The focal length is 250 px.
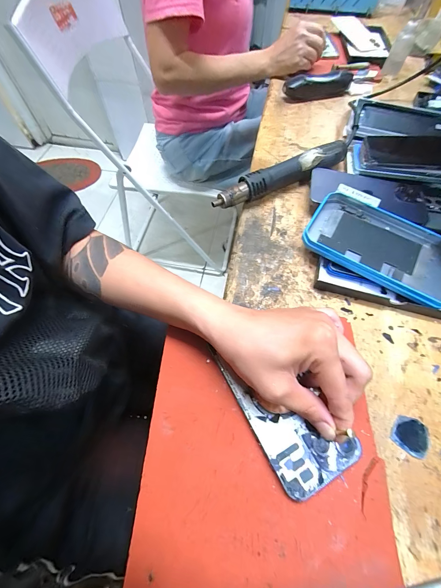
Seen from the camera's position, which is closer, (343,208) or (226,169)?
(343,208)

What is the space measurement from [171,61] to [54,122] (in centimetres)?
174.7

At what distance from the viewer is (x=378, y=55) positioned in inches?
22.99

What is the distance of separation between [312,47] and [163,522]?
79.6cm

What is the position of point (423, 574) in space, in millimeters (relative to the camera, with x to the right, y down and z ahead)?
(150, 208, 184)

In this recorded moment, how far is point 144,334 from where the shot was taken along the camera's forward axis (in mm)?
472

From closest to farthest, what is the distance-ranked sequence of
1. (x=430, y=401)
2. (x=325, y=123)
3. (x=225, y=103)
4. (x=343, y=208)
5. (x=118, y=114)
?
1. (x=430, y=401)
2. (x=343, y=208)
3. (x=325, y=123)
4. (x=225, y=103)
5. (x=118, y=114)

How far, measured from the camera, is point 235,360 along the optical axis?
0.203 meters

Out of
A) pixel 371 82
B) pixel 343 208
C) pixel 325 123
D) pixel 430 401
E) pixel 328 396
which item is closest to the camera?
pixel 328 396

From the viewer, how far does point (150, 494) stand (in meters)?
0.206

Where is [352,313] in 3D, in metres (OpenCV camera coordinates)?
(0.151, 0.023, 0.290)

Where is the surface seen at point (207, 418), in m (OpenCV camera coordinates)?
(-0.012, 0.115, 0.232)

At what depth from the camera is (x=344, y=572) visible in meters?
0.182

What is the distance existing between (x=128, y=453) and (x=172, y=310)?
0.258m

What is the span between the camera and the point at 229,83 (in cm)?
54.5

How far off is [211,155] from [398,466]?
0.768 metres

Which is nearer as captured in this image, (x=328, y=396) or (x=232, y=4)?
(x=328, y=396)

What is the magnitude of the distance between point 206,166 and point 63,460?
0.742m

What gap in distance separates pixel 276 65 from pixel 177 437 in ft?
2.353

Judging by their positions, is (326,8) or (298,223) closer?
(298,223)

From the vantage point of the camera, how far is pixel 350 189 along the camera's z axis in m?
0.357

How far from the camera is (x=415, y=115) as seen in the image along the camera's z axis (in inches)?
17.09

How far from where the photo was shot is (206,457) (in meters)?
0.216
